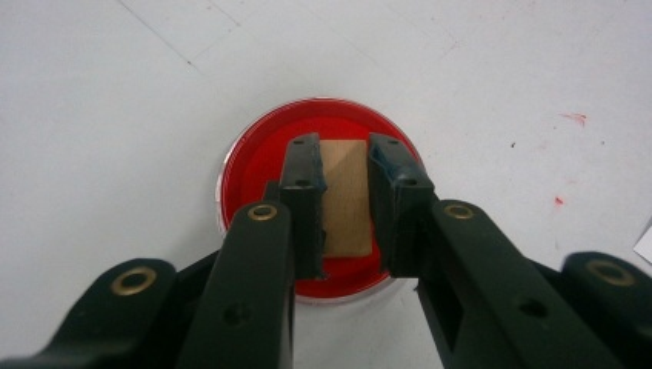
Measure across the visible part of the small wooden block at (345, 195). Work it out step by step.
Actual span ≈ 3.6 cm
Edges: (342, 141), (349, 257)
Span in the image = √((349 - 342)² + (257 - 141)²) = 116 px
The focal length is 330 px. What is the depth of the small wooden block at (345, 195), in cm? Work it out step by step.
Distance = focal length × actual span / span in the image = 330 × 3.6 / 116 = 10.2 cm
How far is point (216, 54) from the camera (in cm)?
15.2
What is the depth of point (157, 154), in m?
0.137
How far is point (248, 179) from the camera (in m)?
0.125
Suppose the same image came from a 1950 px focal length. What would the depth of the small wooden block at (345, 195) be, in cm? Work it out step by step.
Distance = focal length × actual span / span in the image = 1950 × 3.6 / 116 = 60.5 cm
